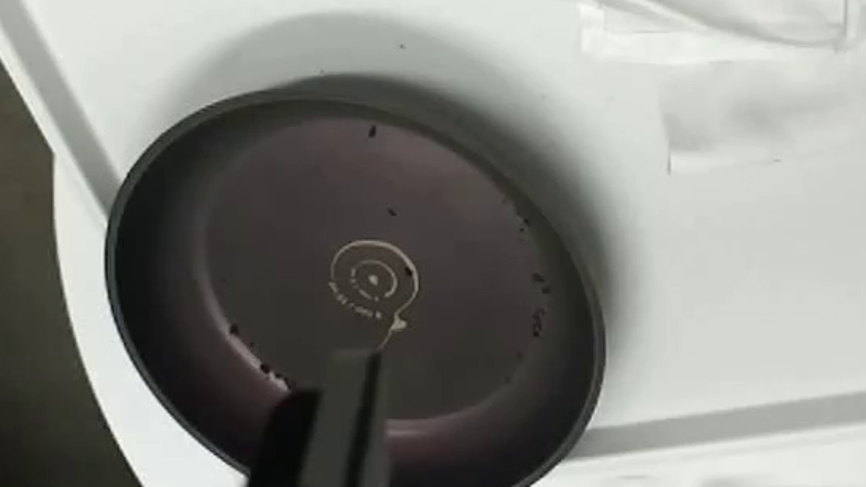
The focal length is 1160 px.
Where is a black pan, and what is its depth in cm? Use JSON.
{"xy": [321, 232], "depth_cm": 73.5}
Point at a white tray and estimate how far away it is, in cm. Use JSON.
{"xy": [849, 287], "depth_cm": 68.3}
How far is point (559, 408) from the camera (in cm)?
74.3
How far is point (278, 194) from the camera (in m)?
0.725
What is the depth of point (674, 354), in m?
0.737
